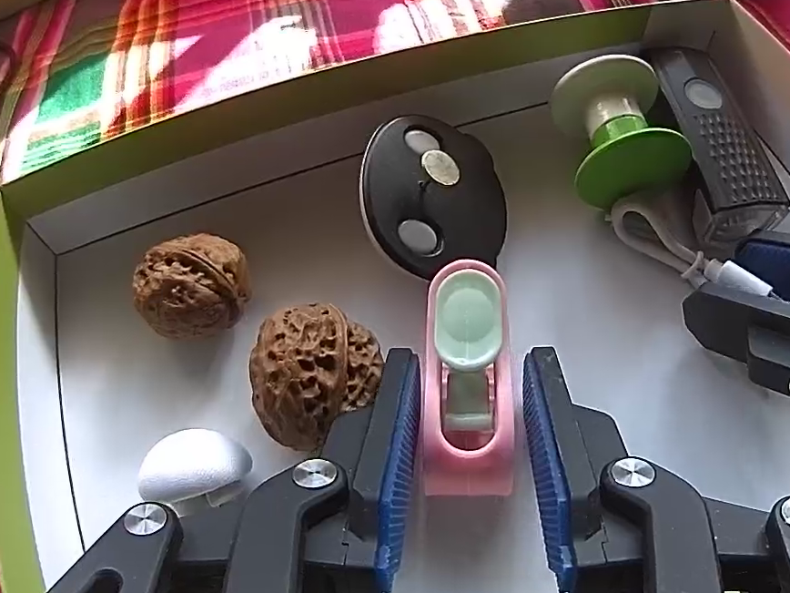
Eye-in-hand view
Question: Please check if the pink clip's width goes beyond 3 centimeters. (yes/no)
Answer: no

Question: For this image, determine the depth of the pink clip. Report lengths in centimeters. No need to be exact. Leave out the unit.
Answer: 10

